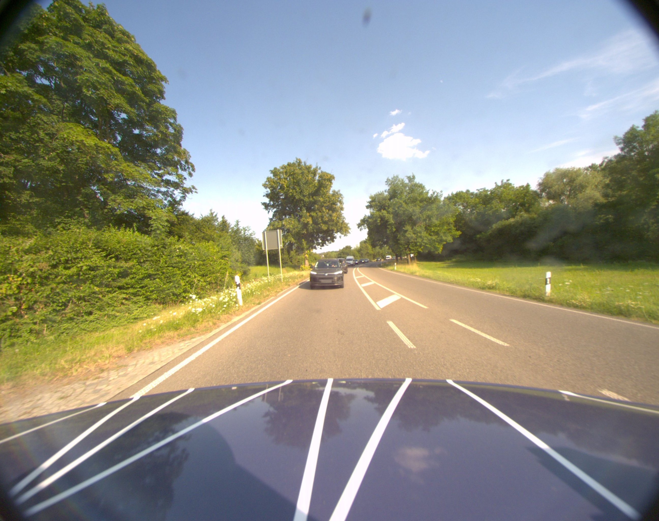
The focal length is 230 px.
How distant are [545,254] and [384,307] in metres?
42.5

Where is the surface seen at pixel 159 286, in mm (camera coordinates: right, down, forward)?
(-6138, 822, 8306)

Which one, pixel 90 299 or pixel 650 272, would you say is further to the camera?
pixel 650 272

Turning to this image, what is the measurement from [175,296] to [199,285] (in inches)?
84.6

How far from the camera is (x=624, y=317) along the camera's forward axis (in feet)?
19.5

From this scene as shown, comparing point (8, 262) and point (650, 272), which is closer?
point (8, 262)

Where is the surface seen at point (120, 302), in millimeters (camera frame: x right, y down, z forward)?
(-5950, 1115, 6551)

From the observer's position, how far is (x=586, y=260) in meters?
30.3

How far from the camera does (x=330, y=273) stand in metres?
12.0

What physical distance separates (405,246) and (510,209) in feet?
112

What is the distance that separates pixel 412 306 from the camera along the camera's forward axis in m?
7.95

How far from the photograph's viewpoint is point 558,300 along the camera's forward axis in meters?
8.06

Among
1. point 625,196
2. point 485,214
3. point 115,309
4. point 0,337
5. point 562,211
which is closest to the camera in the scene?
point 0,337

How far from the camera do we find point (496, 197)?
54.1 meters

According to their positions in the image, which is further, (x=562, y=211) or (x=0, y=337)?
(x=562, y=211)

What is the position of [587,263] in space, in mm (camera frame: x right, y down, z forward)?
(32697, 16, 29522)

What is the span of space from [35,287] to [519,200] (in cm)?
7018

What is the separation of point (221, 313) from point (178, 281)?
11.6 ft

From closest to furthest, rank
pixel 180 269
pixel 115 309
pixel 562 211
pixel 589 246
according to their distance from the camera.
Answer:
pixel 115 309, pixel 180 269, pixel 589 246, pixel 562 211

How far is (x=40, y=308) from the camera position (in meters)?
5.08

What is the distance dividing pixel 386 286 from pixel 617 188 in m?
32.6

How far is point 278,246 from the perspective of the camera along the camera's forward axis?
51.9 ft

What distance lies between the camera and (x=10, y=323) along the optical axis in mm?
4832
